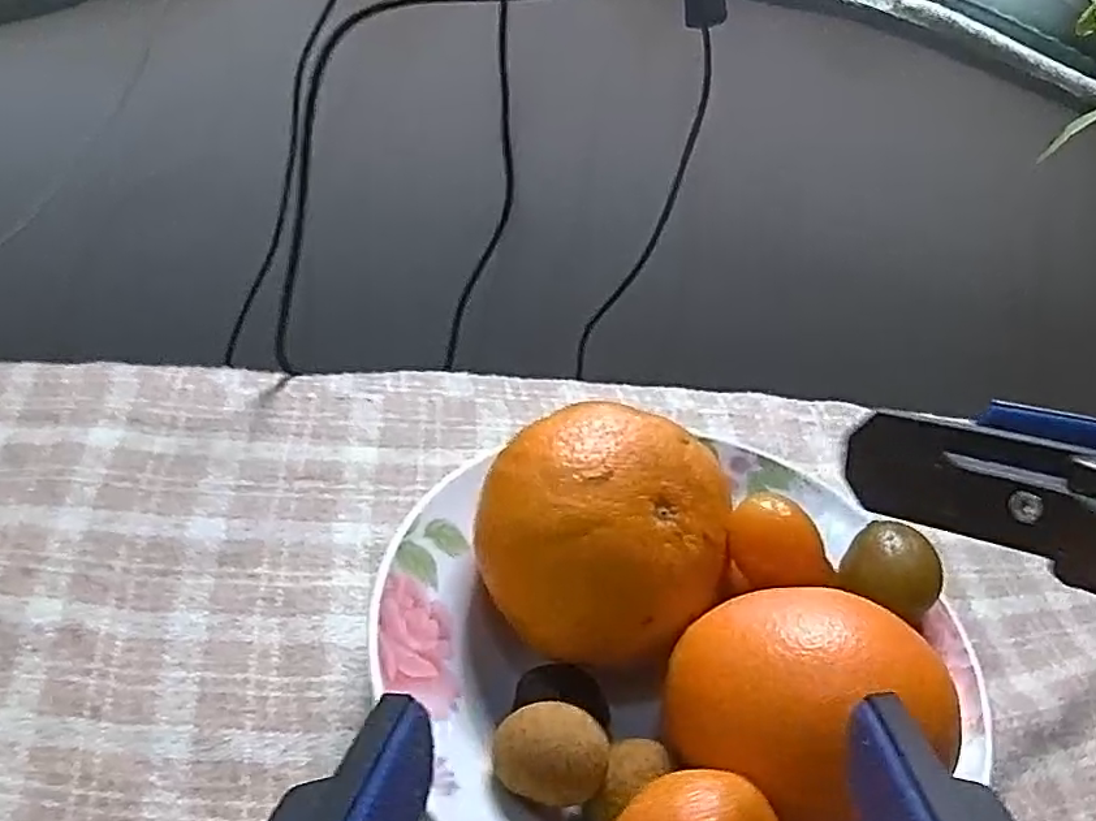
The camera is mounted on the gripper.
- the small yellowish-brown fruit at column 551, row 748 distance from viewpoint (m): 0.171
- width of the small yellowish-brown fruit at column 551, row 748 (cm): 2.6
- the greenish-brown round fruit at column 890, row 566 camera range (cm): 22.9
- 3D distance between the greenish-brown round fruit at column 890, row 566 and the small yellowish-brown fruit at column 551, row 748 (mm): 116
